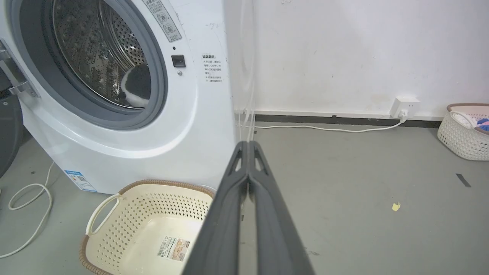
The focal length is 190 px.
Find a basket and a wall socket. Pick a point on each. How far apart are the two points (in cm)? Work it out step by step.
Basket: at (140, 243), depth ≈ 53.8 cm
Wall socket: at (406, 103), depth ≈ 80.1 cm
Gap across the image ≈ 112.2 cm
Depth gap = 80.1 − 53.8 = 26.3 cm
Total distance = √(gap across the image² + depth gap²) = √(112.2² + 26.3²) = 115.2 cm
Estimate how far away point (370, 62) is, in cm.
75.5
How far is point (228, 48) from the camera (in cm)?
29.9
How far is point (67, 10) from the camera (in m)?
0.46
